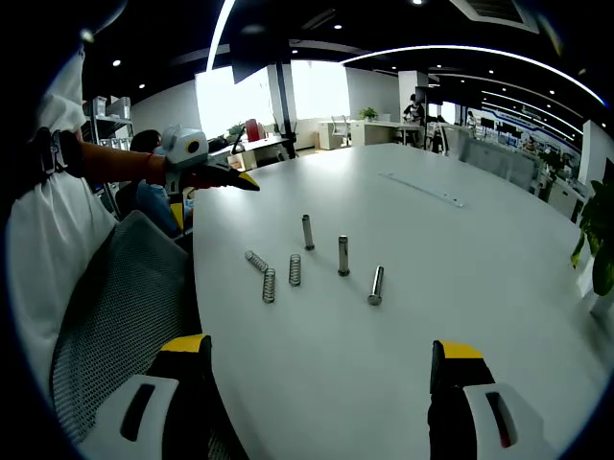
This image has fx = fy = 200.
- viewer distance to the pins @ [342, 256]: 25.8 cm
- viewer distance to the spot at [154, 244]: 26.6 cm
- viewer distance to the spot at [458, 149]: 140.6 cm
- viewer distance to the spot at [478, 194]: 46.9 cm
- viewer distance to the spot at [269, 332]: 21.3 cm
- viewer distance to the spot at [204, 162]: 31.9 cm
